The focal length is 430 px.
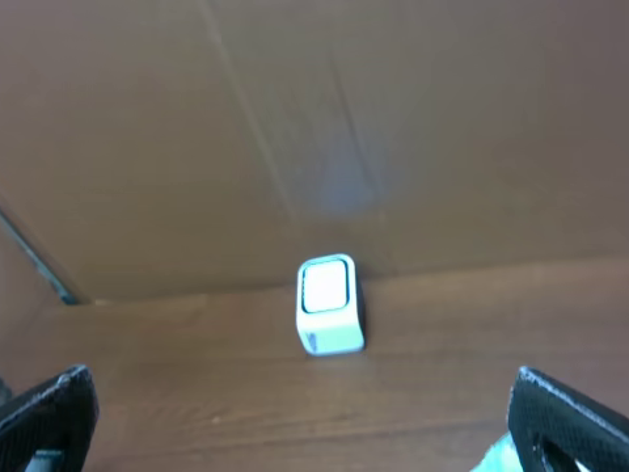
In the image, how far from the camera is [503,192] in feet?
1.93

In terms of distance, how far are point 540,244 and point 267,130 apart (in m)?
0.43

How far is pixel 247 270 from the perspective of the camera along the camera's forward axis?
0.81 m

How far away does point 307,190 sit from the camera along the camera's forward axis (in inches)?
26.35

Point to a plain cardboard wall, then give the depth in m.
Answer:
(410, 118), 0.560 m

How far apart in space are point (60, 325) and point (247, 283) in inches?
19.00

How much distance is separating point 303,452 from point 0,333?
34.62 inches

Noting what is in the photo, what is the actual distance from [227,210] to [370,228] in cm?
24.8

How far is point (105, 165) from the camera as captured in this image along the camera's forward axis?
750mm

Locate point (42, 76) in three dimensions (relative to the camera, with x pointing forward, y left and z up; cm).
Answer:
(67.0, 44.2, 25.9)

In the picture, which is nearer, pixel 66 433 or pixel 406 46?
pixel 66 433

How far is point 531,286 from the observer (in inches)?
23.63

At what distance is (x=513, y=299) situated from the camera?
0.59 meters

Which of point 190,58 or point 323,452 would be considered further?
point 190,58

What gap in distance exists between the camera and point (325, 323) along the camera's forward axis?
594 millimetres

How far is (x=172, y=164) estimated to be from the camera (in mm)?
709

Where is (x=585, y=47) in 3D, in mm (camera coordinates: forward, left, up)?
(461, -291, 202)

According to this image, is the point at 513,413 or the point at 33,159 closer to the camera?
the point at 513,413
